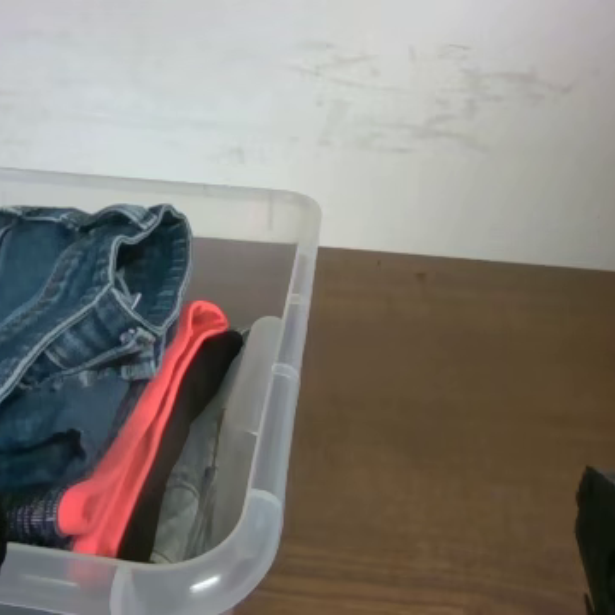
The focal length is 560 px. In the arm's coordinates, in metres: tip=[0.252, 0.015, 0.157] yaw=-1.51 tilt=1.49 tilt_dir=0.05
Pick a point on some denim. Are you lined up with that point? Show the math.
Denim: pixel (45, 306)
Spot straight below the gripper: below the picture
Offset right in the picture ≈ -0.101 m
Offset up in the picture ≈ 0.161 m
Picture right, in the arm's axes = (cos(yaw), sin(yaw)) = (cos(-1.51), sin(-1.51)) = (0.061, -0.998)
Picture up, in the arm's axes = (-sin(yaw), cos(yaw)) = (0.998, 0.061)
Move = offset right * picture right + offset up * picture up = -0.101 * (0.061, -0.998) + 0.161 * (0.998, 0.061) = (0.155, 0.111) m
New position = tip + move = (0.252, 0.015) + (0.155, 0.111) = (0.407, 0.126) m
Distance to move = sqrt(0.155^2 + 0.111^2) = 0.191 m
Lined up (within 0.02 m)? 0.191 >= 0.02, so no
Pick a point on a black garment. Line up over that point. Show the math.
Black garment: pixel (216, 352)
Spot straight below the gripper: below the picture
Offset right in the picture ≈ -0.023 m
Offset up in the picture ≈ 0.189 m
Picture right, in the arm's axes = (cos(yaw), sin(yaw)) = (cos(-1.51), sin(-1.51)) = (0.061, -0.998)
Picture up, in the arm's axes = (-sin(yaw), cos(yaw)) = (0.998, 0.061)
Move = offset right * picture right + offset up * picture up = -0.023 * (0.061, -0.998) + 0.189 * (0.998, 0.061) = (0.187, 0.034) m
New position = tip + move = (0.252, 0.015) + (0.187, 0.034) = (0.439, 0.049) m
Distance to move = sqrt(0.187^2 + 0.034^2) = 0.190 m
Already lined up (within 0.02 m)? 0.190 >= 0.02, so no
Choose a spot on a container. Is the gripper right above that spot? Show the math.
Container: pixel (255, 224)
Spot straight below the gripper: below the picture
Offset right in the picture ≈ -0.005 m
Offset up in the picture ≈ 0.271 m
Picture right, in the arm's axes = (cos(yaw), sin(yaw)) = (cos(-1.51), sin(-1.51)) = (0.061, -0.998)
Picture up, in the arm's axes = (-sin(yaw), cos(yaw)) = (0.998, 0.061)
Move = offset right * picture right + offset up * picture up = -0.005 * (0.061, -0.998) + 0.271 * (0.998, 0.061) = (0.270, 0.022) m
New position = tip + move = (0.252, 0.015) + (0.270, 0.022) = (0.522, 0.037) m
Distance to move = sqrt(0.270^2 + 0.022^2) = 0.271 m
Lined up (within 0.02 m)? 0.271 >= 0.02, so no
